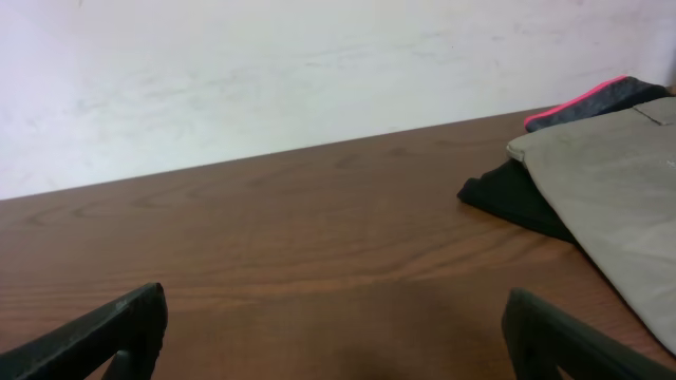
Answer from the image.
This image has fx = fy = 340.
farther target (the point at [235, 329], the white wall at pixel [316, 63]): the white wall at pixel [316, 63]
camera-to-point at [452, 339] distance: 26.0cm
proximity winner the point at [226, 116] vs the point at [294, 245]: the point at [294, 245]
